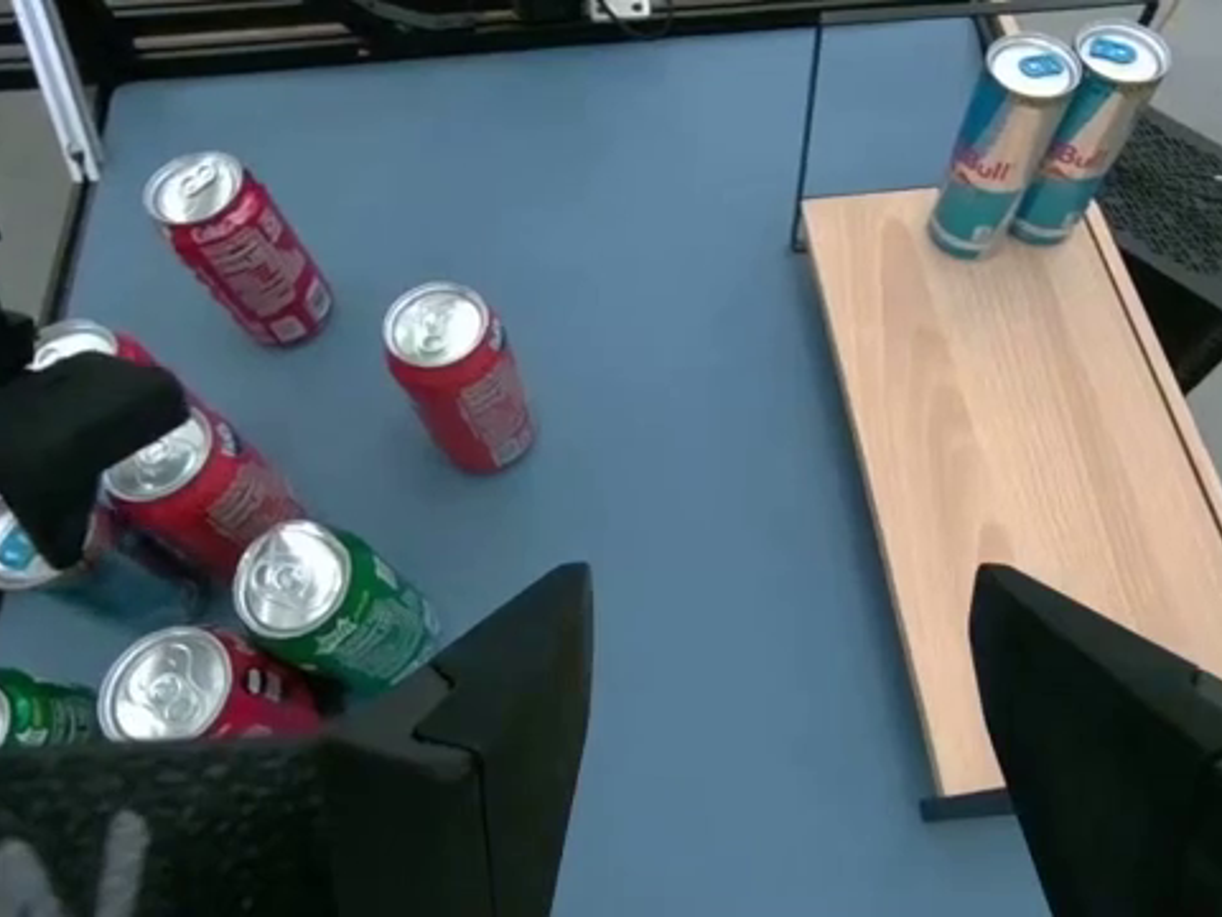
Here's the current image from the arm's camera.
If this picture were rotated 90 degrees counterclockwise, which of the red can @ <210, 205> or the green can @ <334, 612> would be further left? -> the red can
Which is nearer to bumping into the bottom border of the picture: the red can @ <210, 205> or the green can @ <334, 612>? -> the green can
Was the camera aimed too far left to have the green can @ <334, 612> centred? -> no
